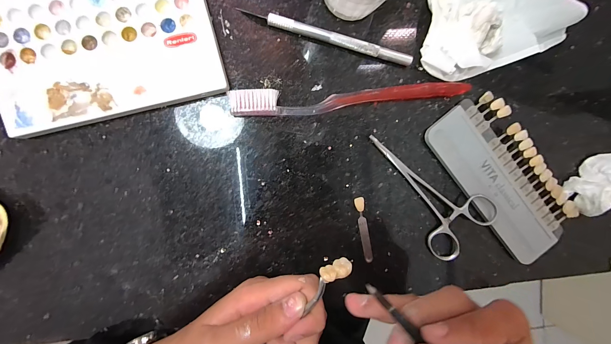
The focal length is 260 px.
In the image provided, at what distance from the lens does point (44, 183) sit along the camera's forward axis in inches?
7.70

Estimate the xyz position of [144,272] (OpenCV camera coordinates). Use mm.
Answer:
(-129, 80, 206)

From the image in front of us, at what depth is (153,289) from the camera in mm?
207

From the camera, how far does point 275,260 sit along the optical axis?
21.3cm

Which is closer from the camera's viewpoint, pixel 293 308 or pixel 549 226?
pixel 293 308

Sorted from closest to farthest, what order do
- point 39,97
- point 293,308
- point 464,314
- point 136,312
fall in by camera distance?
point 464,314 < point 293,308 < point 39,97 < point 136,312

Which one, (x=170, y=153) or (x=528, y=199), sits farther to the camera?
(x=528, y=199)

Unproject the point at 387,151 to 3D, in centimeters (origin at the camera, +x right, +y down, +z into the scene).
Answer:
(6.8, -1.6, 21.2)

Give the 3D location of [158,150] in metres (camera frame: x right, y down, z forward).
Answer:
(-0.114, -0.017, 0.199)

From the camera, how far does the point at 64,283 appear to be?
0.203m

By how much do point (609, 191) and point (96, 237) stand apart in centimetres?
40.8

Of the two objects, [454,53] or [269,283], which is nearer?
[269,283]

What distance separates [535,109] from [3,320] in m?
0.465

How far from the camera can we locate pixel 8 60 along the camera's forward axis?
0.176 m

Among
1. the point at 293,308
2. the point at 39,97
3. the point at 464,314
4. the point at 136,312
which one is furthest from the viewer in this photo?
the point at 136,312

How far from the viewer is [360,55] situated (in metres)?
0.206

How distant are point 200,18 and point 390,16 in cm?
14.6

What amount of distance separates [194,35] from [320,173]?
138 mm

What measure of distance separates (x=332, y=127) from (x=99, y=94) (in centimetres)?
17.1

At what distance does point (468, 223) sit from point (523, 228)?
1.82 inches

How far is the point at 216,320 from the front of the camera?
0.525ft

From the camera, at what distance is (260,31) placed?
199 mm

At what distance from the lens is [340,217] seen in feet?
0.705
